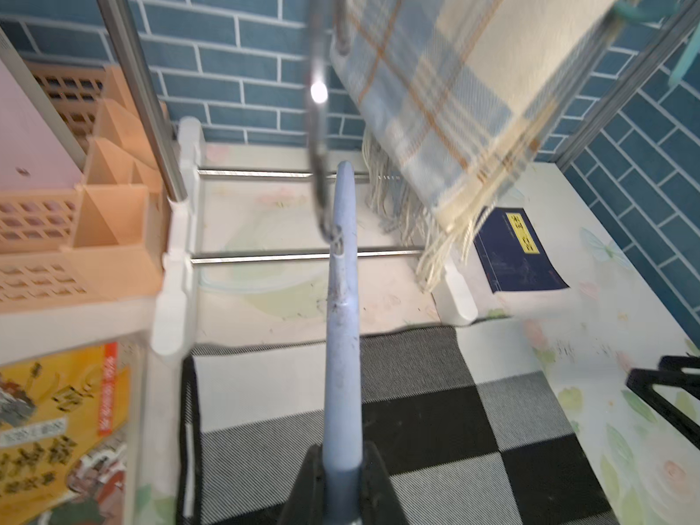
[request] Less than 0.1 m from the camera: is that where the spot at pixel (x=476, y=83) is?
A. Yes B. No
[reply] B
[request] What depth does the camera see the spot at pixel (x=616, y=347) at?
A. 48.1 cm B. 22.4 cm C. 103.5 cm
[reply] A
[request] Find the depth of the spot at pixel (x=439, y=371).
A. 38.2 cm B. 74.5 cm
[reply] A
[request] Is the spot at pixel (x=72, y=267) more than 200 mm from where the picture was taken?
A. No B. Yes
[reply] B
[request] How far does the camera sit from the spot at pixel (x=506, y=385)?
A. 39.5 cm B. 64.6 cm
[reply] A
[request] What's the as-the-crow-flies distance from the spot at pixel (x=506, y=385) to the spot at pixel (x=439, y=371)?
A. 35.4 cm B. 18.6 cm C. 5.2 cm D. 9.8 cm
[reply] D
